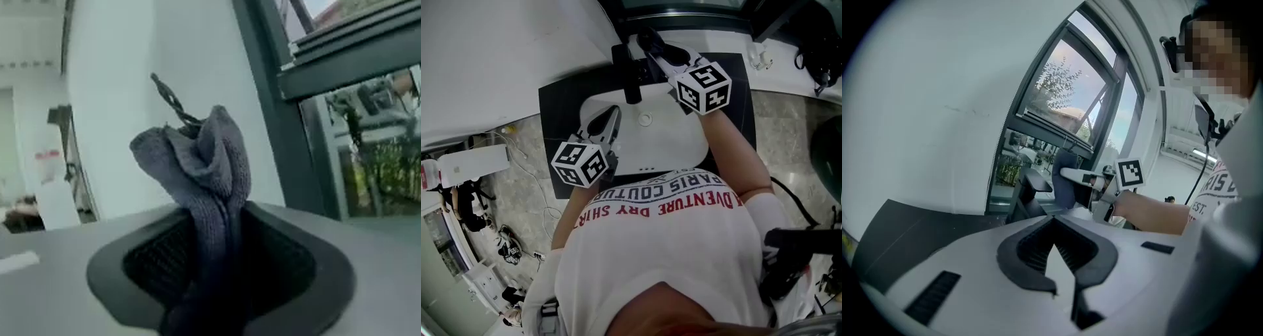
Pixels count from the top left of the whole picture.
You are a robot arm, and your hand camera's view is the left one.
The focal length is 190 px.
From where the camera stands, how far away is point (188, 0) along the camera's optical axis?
0.938 ft

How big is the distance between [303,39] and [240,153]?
405mm

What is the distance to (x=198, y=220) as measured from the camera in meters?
0.100

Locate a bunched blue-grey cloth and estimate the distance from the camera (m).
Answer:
[195, 153], 0.103 m

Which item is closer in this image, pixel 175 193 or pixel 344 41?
pixel 175 193

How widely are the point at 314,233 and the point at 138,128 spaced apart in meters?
0.405

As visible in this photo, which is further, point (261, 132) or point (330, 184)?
point (330, 184)

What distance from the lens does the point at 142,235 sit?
0.077 m

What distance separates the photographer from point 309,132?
1.636 ft

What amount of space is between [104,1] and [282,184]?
33.38 inches

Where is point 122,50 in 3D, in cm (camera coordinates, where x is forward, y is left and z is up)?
(39.6, 22.8, 27.5)

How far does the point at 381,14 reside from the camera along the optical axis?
0.197m

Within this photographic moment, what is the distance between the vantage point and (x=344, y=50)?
0.281 metres

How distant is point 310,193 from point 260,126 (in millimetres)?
244

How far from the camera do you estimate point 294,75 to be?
38.1 centimetres

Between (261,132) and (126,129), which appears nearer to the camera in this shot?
(261,132)

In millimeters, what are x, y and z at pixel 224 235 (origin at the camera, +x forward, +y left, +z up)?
(101, -7, -35)

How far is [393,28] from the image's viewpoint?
7.67 inches
